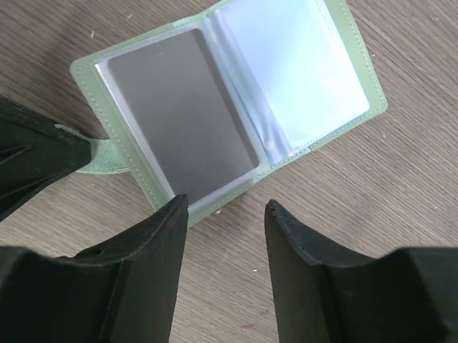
Check the distance from my fingertips to the card holder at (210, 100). -> 6.3 cm
